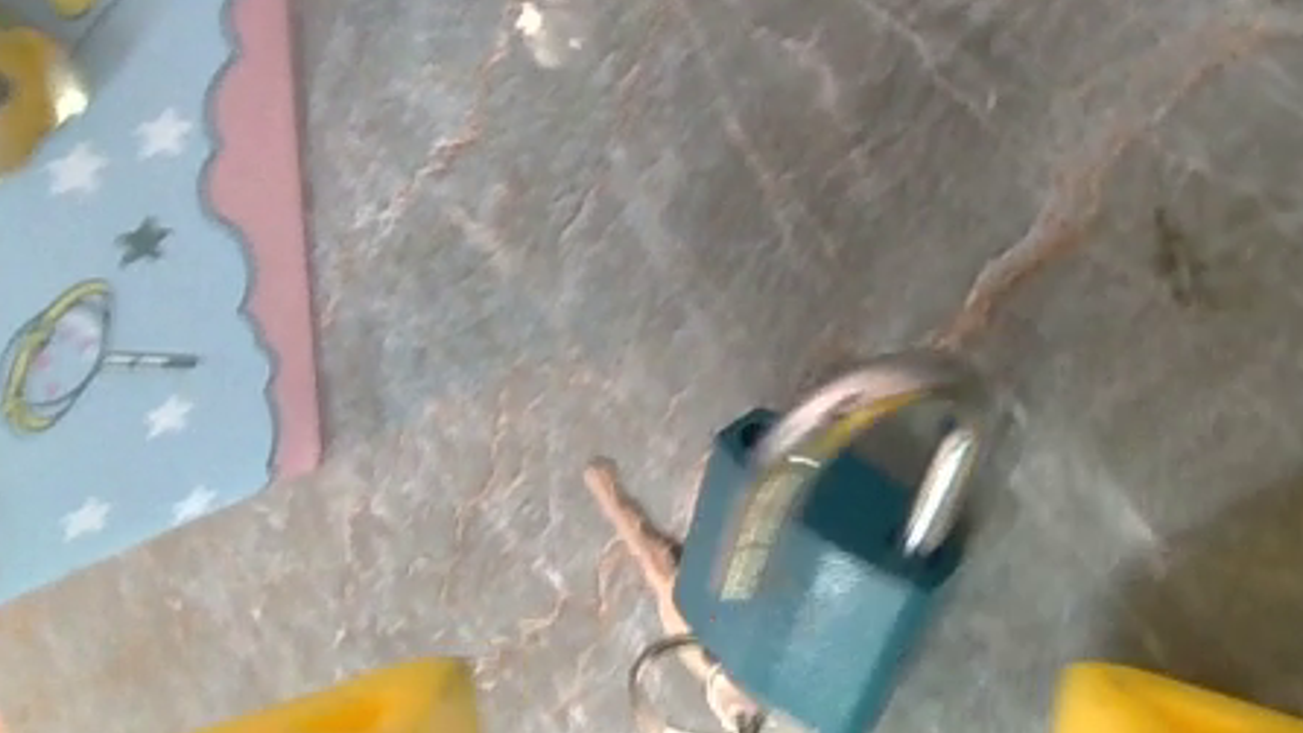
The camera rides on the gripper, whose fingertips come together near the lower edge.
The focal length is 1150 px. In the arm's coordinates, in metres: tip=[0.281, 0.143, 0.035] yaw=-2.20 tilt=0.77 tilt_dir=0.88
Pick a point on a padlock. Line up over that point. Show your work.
Padlock: at (831, 573)
Spot straight below the gripper: (867, 642)
Gap right in the image ≈ -0.004 m
Gap up in the image ≈ 0.006 m
Image right, in the arm's axes = (cos(yaw), sin(yaw)) = (cos(-2.20), sin(-2.20)) = (-0.589, -0.808)
Image up, in the arm's axes = (-sin(yaw), cos(yaw)) = (0.808, -0.589)
Move = gap right · image right + gap up · image up = -0.004 · (-0.589, -0.808) + 0.006 · (0.808, -0.589) = (0.007, 0.000) m
Goal = tip + move = (0.281, 0.143) + (0.007, 0.000) = (0.288, 0.143) m
Distance to move = √(0.007² + 0.000²) = 0.007 m
Lined up before the move (within 0.02 m)? 0.007 < 0.02, so yes
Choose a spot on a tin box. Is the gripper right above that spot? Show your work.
Tin box: at (115, 252)
Spot straight below the gripper: (867, 642)
Gap right in the image ≈ -0.110 m
Gap up in the image ≈ 0.014 m
Image right, in the arm's axes = (cos(yaw), sin(yaw)) = (cos(-2.20), sin(-2.20)) = (-0.589, -0.808)
Image up, in the arm's axes = (-sin(yaw), cos(yaw)) = (0.808, -0.589)
Move = gap right · image right + gap up · image up = -0.110 · (-0.589, -0.808) + 0.014 · (0.808, -0.589) = (0.076, 0.081) m
Goal = tip + move = (0.281, 0.143) + (0.076, 0.081) = (0.357, 0.224) m
Distance to move = √(0.076² + 0.081²) = 0.111 m
Lined up (within 0.02 m)? 0.111 ≥ 0.02, so no
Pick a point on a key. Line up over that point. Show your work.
Key: at (614, 506)
Spot straight below the gripper: (867, 642)
Gap right in the image ≈ -0.045 m
Gap up in the image ≈ -0.011 m (measured parallel to the ground, though from here the point appears above the landing spot)
Image right, in the arm's axes = (cos(yaw), sin(yaw)) = (cos(-2.20), sin(-2.20)) = (-0.589, -0.808)
Image up, in the arm's axes = (-sin(yaw), cos(yaw)) = (0.808, -0.589)
Move = gap right · image right + gap up · image up = -0.045 · (-0.589, -0.808) + (-0.011) · (0.808, -0.589) = (0.018, 0.043) m
Goal = tip + move = (0.281, 0.143) + (0.018, 0.043) = (0.299, 0.186) m
Distance to move = √(0.018² + 0.043²) = 0.047 m
Lined up before the move (within 0.02 m)? 0.047 ≥ 0.02, so no
